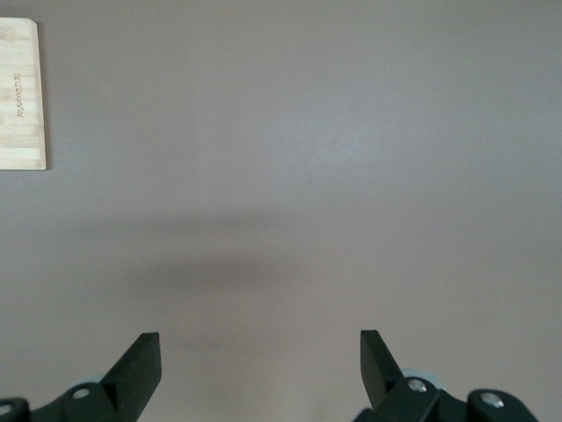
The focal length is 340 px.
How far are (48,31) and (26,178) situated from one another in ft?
0.805

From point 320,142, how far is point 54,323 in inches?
22.52

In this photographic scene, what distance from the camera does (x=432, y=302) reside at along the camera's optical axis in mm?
612

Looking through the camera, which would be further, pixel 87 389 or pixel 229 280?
pixel 229 280

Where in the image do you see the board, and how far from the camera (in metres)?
(22,92), 0.548 metres

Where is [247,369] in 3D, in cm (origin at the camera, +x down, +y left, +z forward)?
(28.9, 6.6, 62.2)

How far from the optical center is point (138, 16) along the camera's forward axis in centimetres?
55.2

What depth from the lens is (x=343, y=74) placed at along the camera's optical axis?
56.6cm

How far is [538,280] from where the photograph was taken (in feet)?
1.998

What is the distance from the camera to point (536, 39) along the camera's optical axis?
563mm

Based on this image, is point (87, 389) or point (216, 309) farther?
point (216, 309)

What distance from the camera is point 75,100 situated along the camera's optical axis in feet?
1.853

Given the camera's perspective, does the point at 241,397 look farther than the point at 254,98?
Yes

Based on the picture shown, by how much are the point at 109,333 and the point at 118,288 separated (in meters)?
0.086

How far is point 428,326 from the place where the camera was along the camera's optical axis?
61.6 cm

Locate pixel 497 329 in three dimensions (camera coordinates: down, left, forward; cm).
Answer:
(21.5, -39.4, 61.8)

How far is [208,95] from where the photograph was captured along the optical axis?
0.568 m

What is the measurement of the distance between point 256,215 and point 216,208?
71 mm
